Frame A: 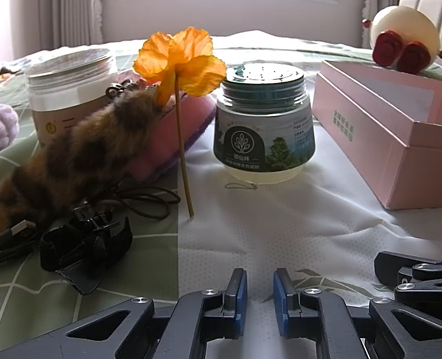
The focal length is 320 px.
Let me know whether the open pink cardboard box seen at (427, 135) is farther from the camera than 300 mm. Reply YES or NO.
NO.

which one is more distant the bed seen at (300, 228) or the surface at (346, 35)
The surface at (346, 35).

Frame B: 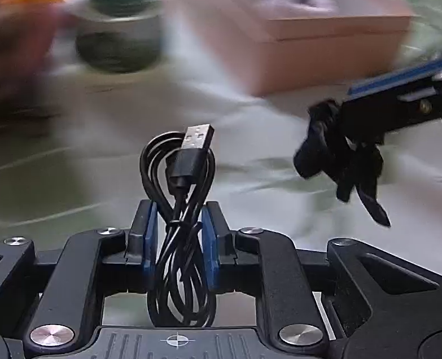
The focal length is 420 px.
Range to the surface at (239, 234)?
111 mm.

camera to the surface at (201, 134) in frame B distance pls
167 mm.

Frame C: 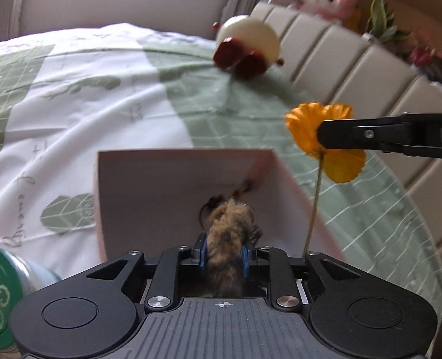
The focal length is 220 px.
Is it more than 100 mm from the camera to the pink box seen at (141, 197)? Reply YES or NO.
YES.

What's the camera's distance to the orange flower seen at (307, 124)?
139 mm.

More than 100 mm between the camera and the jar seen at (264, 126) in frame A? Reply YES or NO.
YES.

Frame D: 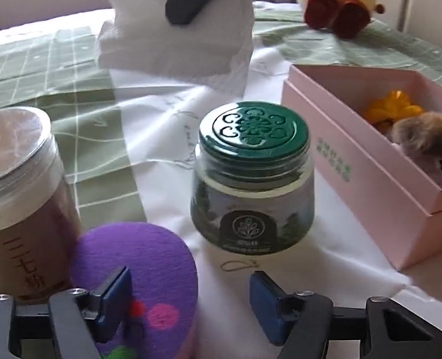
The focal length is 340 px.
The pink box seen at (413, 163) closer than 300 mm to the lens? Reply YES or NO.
YES.

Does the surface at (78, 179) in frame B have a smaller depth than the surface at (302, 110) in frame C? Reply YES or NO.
NO.

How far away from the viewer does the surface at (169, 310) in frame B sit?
119 mm.

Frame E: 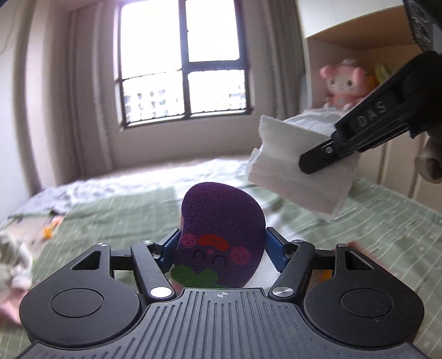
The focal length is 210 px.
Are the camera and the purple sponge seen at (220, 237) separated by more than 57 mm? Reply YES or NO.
YES.

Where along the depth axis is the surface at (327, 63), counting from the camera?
1174 mm.

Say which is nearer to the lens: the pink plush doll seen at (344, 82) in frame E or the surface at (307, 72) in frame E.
The pink plush doll seen at (344, 82) in frame E.

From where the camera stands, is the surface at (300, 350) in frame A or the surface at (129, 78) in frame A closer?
The surface at (300, 350) in frame A.

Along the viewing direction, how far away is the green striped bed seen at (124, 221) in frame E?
672 mm.

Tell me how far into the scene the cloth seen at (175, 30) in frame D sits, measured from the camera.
161 mm.

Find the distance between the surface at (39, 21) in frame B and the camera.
240 mm.

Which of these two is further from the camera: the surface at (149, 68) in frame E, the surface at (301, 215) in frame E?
The surface at (149, 68) in frame E.

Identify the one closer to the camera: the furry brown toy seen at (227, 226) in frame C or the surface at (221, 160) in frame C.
The furry brown toy seen at (227, 226) in frame C.

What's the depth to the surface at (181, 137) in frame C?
311 mm.

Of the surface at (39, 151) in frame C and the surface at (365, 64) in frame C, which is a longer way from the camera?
The surface at (365, 64) in frame C.

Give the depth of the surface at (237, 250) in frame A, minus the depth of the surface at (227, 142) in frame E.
-1952 mm.

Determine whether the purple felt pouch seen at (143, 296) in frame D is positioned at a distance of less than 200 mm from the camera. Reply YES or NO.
YES.

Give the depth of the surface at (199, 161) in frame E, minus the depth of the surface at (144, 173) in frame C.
1617 mm.

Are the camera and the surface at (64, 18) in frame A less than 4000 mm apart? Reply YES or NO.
YES.

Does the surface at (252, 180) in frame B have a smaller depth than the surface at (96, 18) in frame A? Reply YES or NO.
YES.

